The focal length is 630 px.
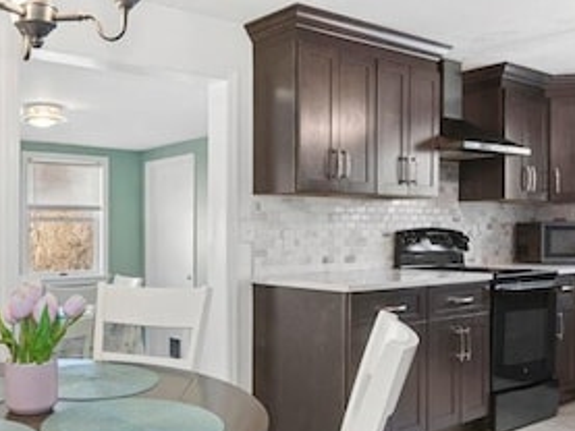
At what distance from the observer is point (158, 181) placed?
713 cm

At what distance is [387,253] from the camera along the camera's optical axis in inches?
174

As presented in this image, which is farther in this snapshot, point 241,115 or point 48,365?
point 241,115

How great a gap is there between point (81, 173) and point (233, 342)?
4257 mm

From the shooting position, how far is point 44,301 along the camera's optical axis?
52.7 inches

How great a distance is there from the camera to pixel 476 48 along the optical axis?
170 inches

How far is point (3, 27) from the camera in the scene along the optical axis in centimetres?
244

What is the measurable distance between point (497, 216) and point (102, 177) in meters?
4.06

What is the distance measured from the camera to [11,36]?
246 centimetres

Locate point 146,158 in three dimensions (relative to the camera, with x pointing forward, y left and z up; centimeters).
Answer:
(728, 168, 68)

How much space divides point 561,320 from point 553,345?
220 mm

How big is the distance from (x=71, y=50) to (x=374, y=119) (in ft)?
5.96

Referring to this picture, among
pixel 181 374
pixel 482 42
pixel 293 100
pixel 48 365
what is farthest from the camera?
pixel 482 42

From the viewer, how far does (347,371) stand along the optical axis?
3.10 metres

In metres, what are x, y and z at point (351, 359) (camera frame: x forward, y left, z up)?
(3.11, -0.28, -0.69)

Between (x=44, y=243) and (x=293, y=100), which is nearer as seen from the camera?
(x=293, y=100)

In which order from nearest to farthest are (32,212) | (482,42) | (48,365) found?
(48,365) < (482,42) < (32,212)

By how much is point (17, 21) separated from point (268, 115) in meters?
2.09

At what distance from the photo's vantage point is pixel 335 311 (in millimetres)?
3125

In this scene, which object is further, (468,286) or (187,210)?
(187,210)

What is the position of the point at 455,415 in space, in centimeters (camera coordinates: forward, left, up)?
(368, -88, -110)

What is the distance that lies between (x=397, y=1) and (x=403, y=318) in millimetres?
1577

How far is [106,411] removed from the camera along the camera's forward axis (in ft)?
4.37
